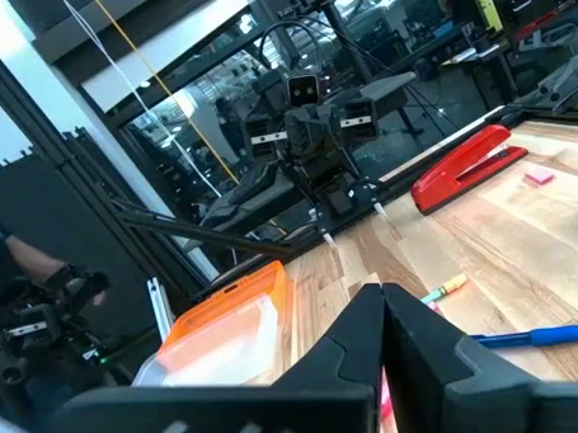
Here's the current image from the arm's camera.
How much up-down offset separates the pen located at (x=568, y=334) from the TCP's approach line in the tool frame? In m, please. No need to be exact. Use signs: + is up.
-0.12

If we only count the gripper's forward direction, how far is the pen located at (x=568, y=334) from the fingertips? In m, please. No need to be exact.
0.15

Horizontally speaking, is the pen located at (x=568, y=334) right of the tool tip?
yes

